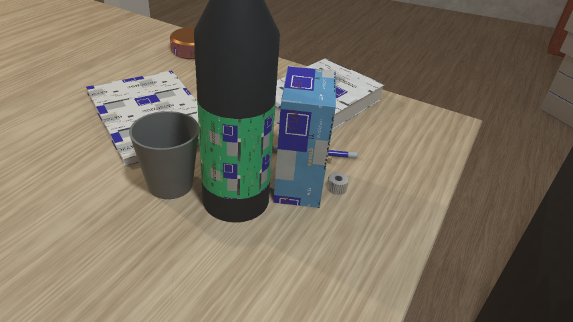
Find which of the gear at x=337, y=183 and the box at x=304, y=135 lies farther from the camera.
The gear
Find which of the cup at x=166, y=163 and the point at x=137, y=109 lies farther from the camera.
The point at x=137, y=109
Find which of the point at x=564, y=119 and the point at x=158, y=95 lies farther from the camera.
The point at x=564, y=119
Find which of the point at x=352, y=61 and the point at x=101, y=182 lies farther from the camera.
The point at x=352, y=61
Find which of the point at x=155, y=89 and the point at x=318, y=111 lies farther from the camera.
The point at x=155, y=89
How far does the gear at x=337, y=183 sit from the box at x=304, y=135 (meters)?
~0.114 metres
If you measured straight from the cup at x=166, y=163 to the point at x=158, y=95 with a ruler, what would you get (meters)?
~0.263 metres
